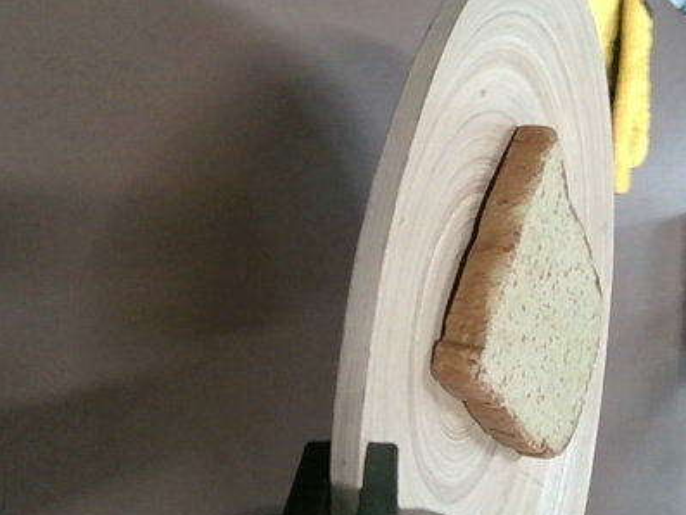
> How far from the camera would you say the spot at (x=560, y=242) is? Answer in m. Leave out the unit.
0.29
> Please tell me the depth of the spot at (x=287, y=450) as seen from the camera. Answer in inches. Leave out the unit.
13
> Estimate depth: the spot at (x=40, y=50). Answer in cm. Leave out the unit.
23
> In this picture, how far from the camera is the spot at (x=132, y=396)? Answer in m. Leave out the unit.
0.26
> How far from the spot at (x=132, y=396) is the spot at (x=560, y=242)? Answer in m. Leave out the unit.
0.19
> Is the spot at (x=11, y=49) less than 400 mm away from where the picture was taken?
Yes.
